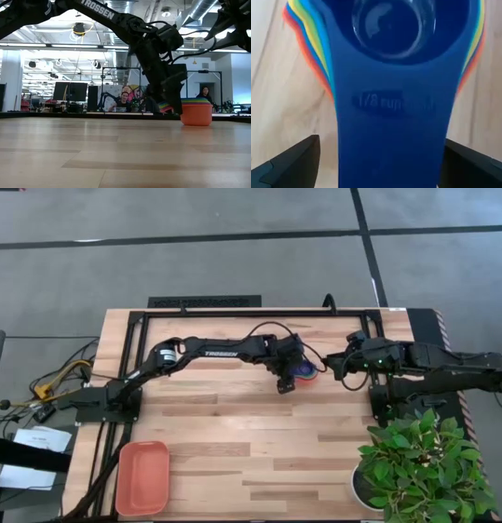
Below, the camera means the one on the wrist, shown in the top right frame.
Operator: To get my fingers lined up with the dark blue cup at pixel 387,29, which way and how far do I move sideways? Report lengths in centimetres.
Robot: Right: 0.3 centimetres.
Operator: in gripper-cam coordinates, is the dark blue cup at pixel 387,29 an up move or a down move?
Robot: Up.
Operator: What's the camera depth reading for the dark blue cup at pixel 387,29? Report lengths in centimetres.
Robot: Around 8.0 centimetres.
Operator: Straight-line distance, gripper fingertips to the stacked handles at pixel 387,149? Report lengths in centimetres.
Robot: Around 3.3 centimetres.
